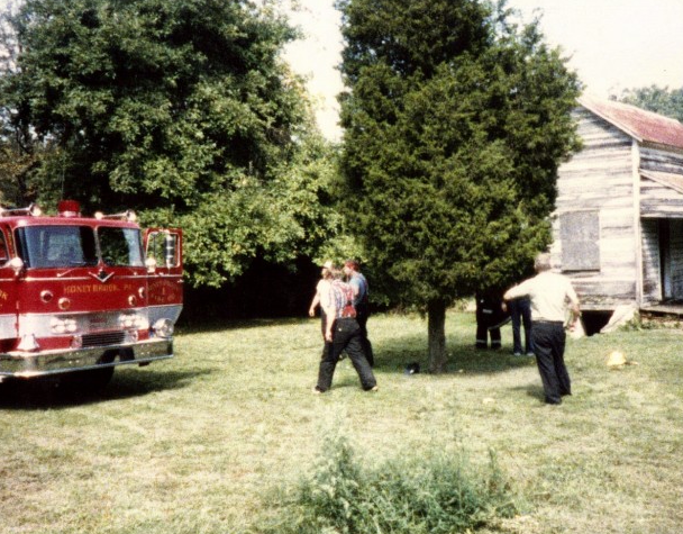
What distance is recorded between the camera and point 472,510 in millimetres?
4841

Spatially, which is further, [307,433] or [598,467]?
[307,433]

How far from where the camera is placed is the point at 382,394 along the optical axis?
991cm

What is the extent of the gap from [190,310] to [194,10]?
35.2 feet

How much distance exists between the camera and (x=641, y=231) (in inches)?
817

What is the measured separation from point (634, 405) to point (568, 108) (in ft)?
17.2

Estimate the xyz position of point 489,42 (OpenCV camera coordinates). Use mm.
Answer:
(2420, -3681, 11330)

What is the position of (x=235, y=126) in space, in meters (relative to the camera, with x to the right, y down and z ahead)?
(-3.40, -4.49, 22.03)

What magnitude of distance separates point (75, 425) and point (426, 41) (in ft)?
25.0

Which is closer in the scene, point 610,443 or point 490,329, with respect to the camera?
point 610,443

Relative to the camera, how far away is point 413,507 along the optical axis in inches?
187

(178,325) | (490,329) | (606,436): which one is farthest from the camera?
(178,325)

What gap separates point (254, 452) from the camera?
270 inches

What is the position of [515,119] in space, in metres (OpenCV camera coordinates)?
(2.73, -2.32, 10.88)

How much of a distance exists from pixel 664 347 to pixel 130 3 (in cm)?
1748

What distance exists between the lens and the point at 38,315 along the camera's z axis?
30.3 ft

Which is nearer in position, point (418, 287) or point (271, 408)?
point (271, 408)

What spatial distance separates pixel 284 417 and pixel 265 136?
17798 millimetres

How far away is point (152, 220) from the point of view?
2093 cm

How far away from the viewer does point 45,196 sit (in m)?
22.5

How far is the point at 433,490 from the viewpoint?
190 inches

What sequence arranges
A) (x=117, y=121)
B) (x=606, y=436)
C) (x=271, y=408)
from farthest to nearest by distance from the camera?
(x=117, y=121), (x=271, y=408), (x=606, y=436)

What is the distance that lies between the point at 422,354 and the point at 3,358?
853 cm
